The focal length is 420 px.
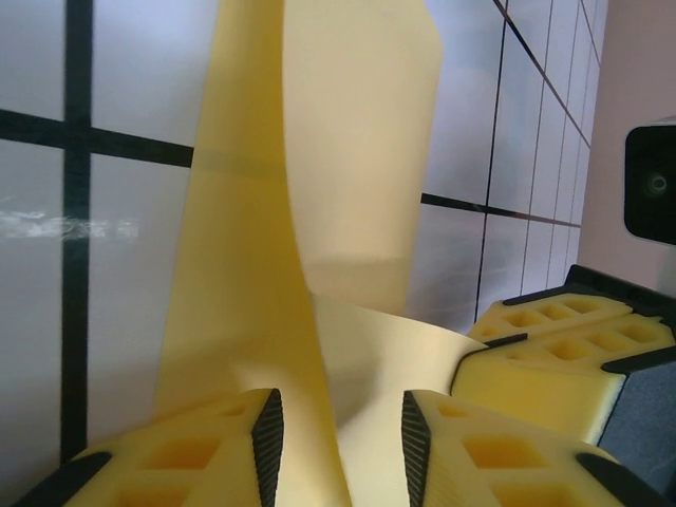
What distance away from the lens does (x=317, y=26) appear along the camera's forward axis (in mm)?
103

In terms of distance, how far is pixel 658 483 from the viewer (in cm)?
11.6

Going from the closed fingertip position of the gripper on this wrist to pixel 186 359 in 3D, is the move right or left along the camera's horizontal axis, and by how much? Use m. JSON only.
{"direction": "left", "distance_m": 0.032}

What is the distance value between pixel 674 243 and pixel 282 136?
14.3 centimetres

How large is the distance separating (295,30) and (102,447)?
0.306ft

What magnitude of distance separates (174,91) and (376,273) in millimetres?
84

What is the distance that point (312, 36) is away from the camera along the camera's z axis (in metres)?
0.102

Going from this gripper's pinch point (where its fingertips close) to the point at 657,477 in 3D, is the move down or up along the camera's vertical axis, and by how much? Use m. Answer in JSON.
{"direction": "down", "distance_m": 0.027}

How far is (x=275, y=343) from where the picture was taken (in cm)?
10.3

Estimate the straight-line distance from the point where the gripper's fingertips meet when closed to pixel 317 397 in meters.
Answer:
0.022

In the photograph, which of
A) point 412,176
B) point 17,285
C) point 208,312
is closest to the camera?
point 17,285

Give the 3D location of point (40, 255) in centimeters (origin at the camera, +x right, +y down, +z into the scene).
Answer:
(-4.4, 0.0, 6.2)

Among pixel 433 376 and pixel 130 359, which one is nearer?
pixel 130 359

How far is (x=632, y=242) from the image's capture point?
1.862 feet

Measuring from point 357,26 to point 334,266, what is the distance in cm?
6.8

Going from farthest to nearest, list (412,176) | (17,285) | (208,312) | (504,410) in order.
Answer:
(412,176) > (504,410) > (208,312) > (17,285)

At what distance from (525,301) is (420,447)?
0.299 ft

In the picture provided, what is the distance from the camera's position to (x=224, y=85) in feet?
0.275

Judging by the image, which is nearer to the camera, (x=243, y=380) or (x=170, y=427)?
(x=170, y=427)

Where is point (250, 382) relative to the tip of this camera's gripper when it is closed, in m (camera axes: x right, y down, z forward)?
(-0.021, -0.004, 0.004)

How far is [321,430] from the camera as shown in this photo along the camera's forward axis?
0.117 m

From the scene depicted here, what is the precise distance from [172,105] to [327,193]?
0.049 meters

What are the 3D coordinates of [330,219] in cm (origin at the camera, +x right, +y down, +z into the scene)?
(-0.2, -1.0, 11.6)

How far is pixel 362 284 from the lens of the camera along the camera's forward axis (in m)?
0.133

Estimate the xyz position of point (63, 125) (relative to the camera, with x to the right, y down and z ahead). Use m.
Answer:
(-0.041, -0.020, 0.062)

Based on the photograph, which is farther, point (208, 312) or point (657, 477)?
point (657, 477)

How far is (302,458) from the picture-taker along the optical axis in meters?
0.115
